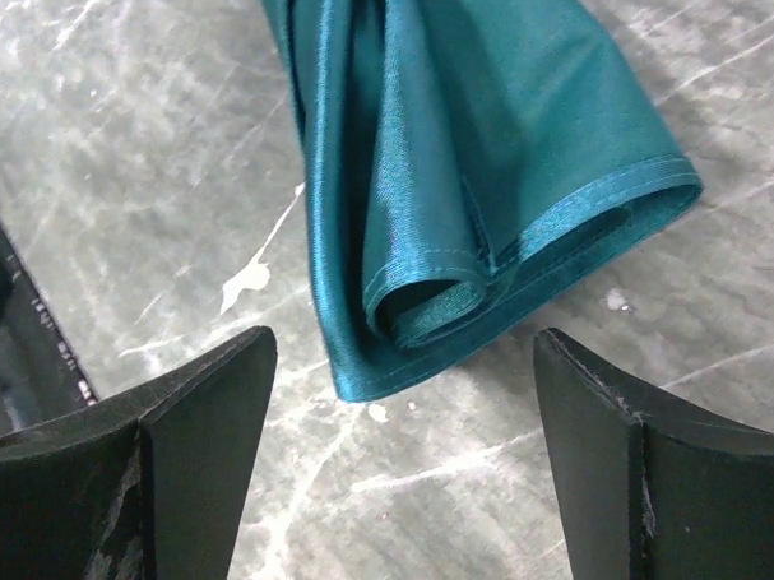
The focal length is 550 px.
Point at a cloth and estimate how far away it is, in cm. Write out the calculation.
Location: (500, 168)
Edge pixels: (306, 185), (660, 119)
Span in the image = √((660 − 306)² + (185 − 119)²) = 360 px
True span ≈ 10.0 cm
Distance = focal length × true span ÷ span in the image = 550 × 10.0 ÷ 360 = 15.3 cm
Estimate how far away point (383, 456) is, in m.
0.203
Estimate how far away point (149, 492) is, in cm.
8.1
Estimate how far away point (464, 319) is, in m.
0.159
